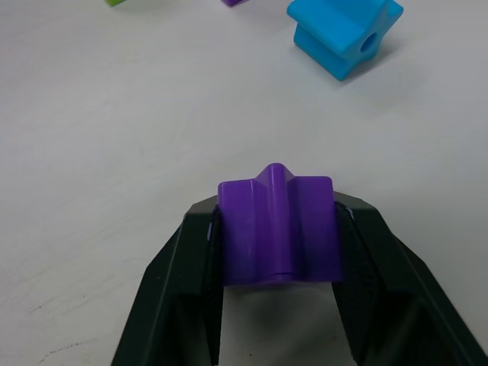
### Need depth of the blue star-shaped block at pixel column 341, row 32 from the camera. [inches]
~4.3 in.

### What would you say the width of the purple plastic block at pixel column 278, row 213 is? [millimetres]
~30 mm.

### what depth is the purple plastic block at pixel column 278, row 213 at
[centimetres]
~7.5 cm.

